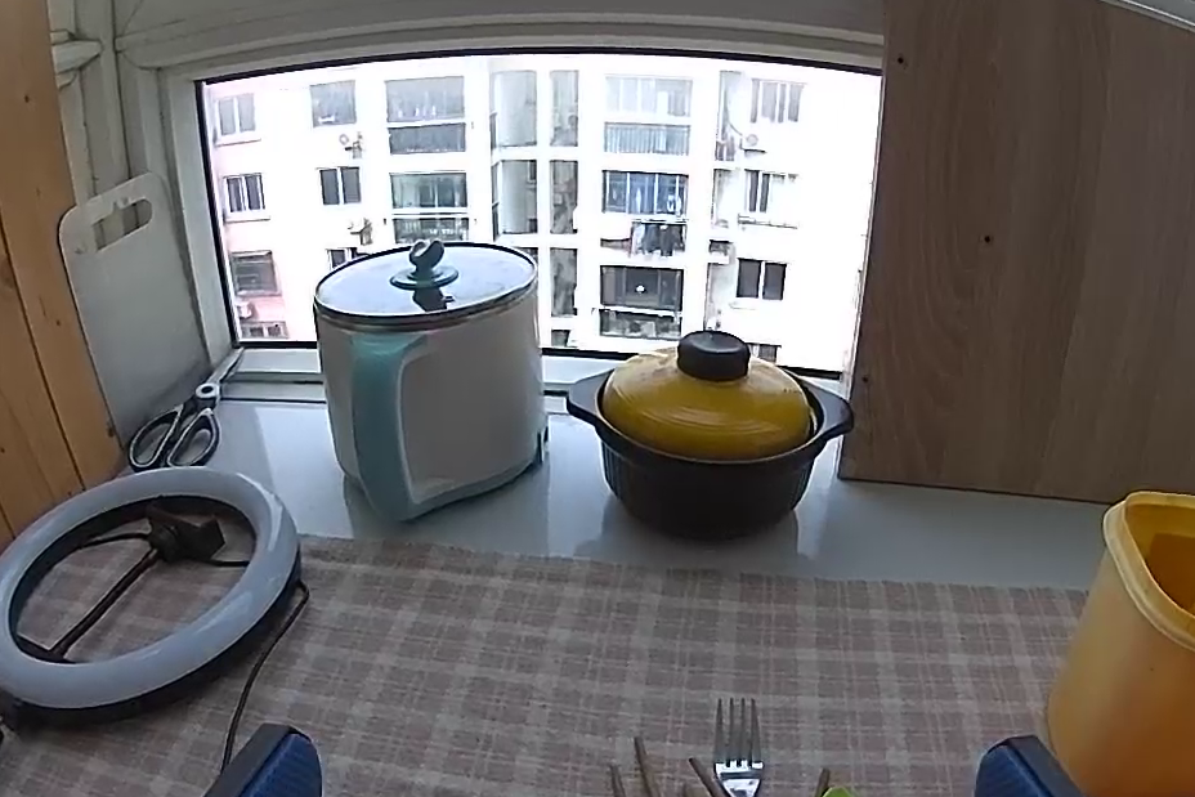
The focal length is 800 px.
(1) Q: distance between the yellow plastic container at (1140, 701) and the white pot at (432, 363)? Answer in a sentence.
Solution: As the crow flies, the yellow plastic container at (1140, 701) to the white pot at (432, 363) is 45.7 centimeters.
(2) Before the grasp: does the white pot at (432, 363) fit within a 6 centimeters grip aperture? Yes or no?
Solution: no
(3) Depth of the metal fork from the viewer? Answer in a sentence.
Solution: The depth of the metal fork is 39.6 centimeters.
